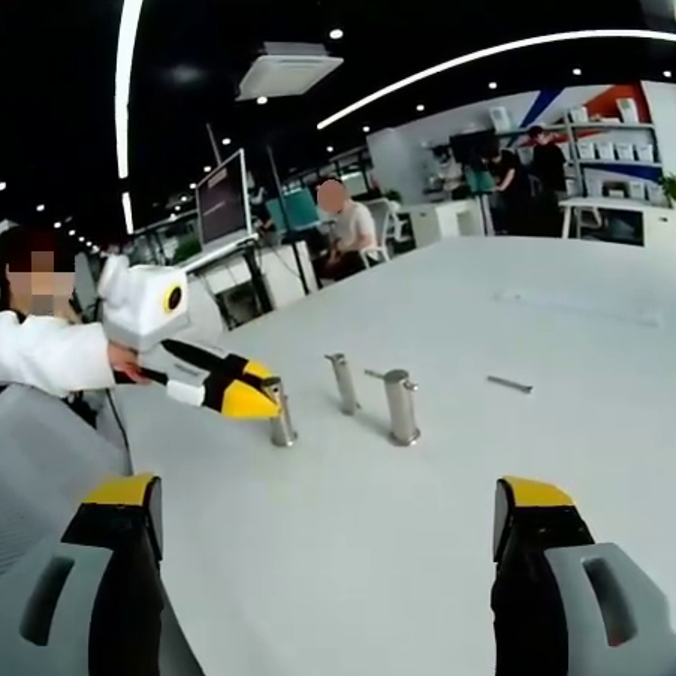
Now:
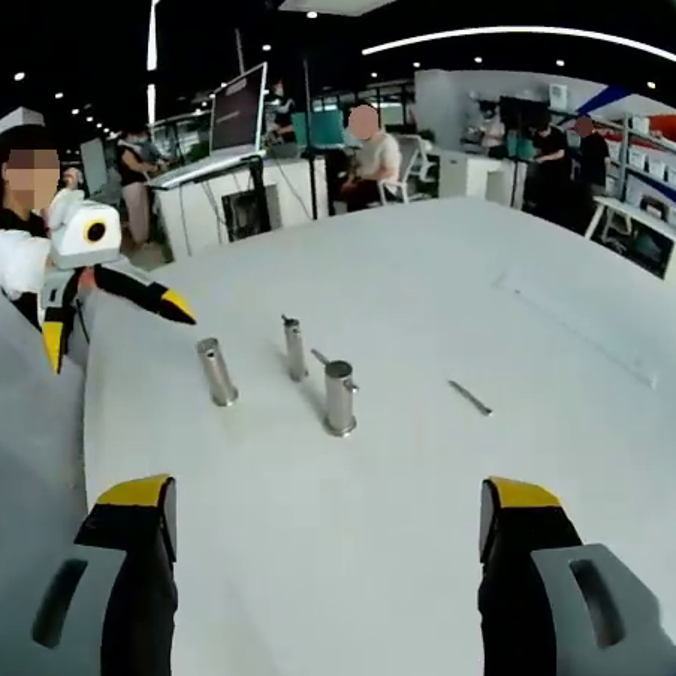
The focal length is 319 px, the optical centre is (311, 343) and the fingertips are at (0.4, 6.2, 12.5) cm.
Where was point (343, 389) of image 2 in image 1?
[404, 392]
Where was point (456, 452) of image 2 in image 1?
[511, 432]
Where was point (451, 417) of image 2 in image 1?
[498, 404]
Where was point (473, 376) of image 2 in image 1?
[505, 366]
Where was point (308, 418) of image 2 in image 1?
[372, 437]
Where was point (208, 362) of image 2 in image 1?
[273, 398]
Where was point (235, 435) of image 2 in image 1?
[306, 468]
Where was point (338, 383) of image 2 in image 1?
[399, 387]
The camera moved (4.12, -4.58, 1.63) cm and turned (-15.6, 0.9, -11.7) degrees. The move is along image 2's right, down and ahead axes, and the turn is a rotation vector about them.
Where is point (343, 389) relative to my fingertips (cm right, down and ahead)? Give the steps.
Match in image 1: (404, 392)
Lens distortion: small
Corrected for the turn = (404, 392) rotated by (15.6, -0.9, 11.7) degrees = (395, 322)
Disparity in y = 322 - 389 = -67 px
Pixels from centre = 322 - 343 = -21 px
Depth = (focal length * move down - pixels from centre * move ahead) / disparity = (319 * (-4.58) - (-21) * 1.63) / (-67) = (-1461.02 - (-34.23)) / (-67) = -1426.79 / (-67) = 21.3 cm
Right of the camera = (x - centre x) * depth / focal length = (343 - 311) * 21.3 / 319 = 2.1 cm
Down from the camera = (y - centre y) * depth / focal length = (389 - 343) * 21.3 / 319 = 3.1 cm
From the fingertips = (right, down, depth) - fingertips = (2.1, 3.1, 21.3) - (0.4, 6.2, 12.5) = (1.7, -3.1, 8.8) cm
Would the fingertips close on that exact spot? no
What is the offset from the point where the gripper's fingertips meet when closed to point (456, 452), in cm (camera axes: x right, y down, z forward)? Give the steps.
Match in image 1: (511, 432)
Lens distortion: too large to triangulate
Estimated depth: about 22.0 cm
Right of the camera: about 11.3 cm
Down from the camera: about 8.5 cm
From the fingertips = (right, down, depth) - fingertips = (11.3, 8.5, 22.0) - (0.4, 6.2, 12.5) = (10.9, 2.3, 9.5) cm
Would the fingertips close on that exact spot? no
